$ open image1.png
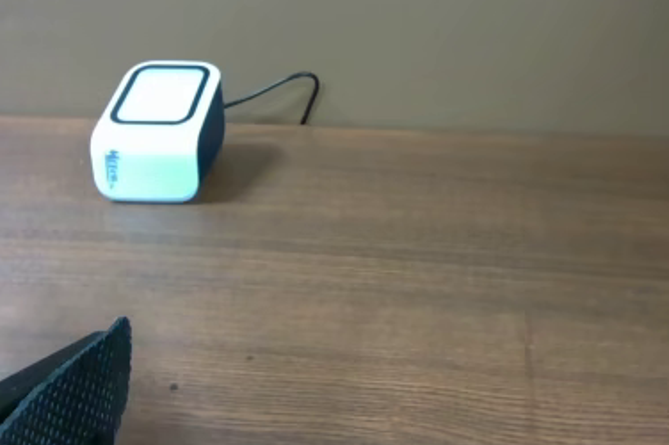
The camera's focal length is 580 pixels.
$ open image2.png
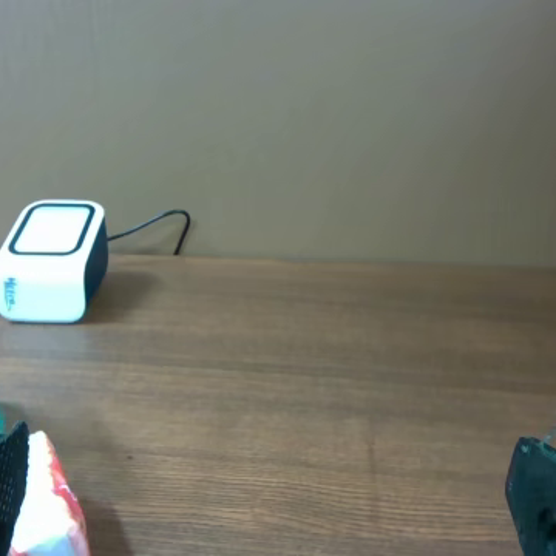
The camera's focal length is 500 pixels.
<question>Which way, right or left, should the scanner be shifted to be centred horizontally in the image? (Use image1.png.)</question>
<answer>right</answer>
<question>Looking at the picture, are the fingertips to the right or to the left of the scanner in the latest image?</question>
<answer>right</answer>
